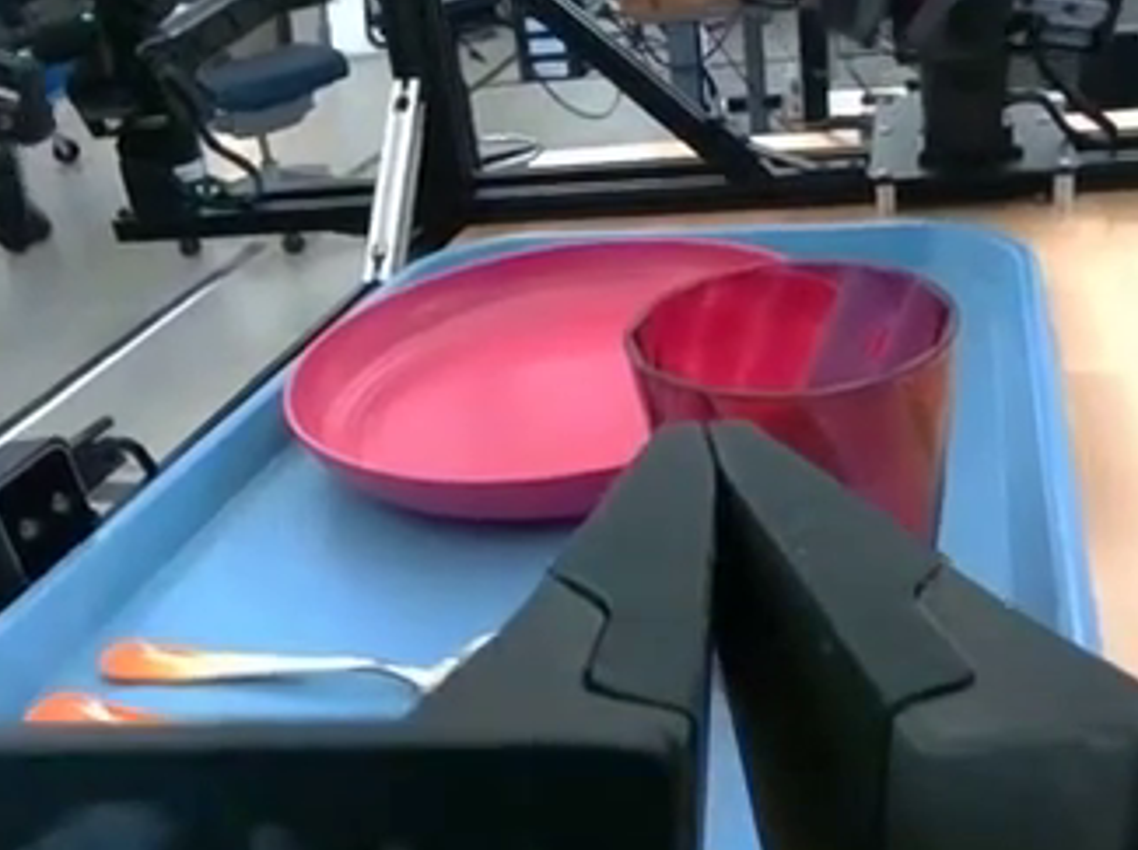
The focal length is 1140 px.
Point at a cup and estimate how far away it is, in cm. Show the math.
Pixel: (796, 344)
Edge pixels: (664, 298), (947, 420)
Apparent span = √((947 - 664)² + (420 - 298)²) = 308 px
True span ≈ 8.6 cm
Depth = focal length × true span / apparent span = 1140 × 8.6 / 308 = 31.8 cm
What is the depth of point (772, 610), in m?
0.084
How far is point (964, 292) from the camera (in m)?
0.578
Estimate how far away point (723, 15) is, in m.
1.982
